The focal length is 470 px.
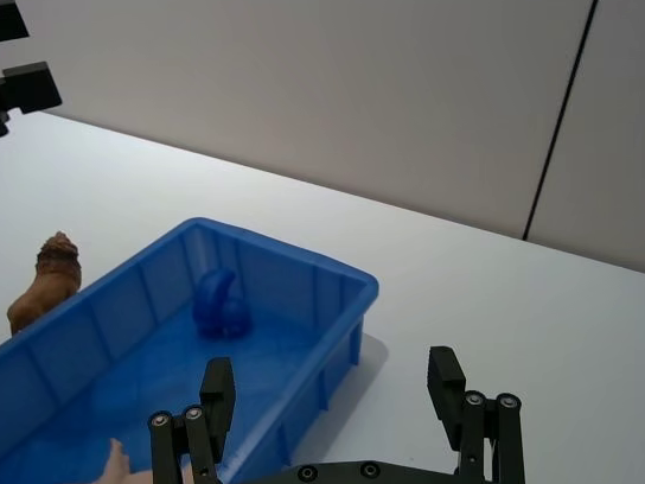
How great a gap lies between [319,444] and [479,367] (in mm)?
139

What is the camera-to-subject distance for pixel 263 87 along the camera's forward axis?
1.867ft

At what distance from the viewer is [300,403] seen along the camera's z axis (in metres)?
0.280

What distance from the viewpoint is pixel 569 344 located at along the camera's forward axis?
0.376 m

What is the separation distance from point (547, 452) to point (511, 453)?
0.669 feet

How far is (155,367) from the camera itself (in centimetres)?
35.2

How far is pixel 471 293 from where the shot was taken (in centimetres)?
42.8

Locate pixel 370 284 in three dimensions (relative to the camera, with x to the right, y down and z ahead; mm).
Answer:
(33, 30, 328)

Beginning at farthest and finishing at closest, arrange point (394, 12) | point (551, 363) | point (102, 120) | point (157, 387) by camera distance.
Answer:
point (102, 120), point (394, 12), point (551, 363), point (157, 387)

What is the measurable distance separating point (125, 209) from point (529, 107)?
45.1cm

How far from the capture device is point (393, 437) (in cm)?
31.0

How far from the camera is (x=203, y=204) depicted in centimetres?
55.7

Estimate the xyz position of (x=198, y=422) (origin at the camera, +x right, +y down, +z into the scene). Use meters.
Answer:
(-0.039, 0.056, 0.143)

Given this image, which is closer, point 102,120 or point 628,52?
point 628,52

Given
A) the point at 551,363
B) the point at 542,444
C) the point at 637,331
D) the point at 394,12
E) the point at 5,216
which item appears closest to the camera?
the point at 542,444

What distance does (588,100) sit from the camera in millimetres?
408

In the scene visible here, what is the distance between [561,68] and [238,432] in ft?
1.296

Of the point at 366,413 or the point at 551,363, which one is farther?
the point at 551,363

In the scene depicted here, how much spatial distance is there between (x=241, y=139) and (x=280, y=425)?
0.454 metres

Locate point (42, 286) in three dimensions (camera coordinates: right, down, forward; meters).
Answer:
(-0.219, 0.035, 0.359)

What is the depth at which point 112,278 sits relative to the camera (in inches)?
13.11

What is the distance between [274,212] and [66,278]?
0.770 feet

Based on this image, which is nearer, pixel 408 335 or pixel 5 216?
pixel 408 335
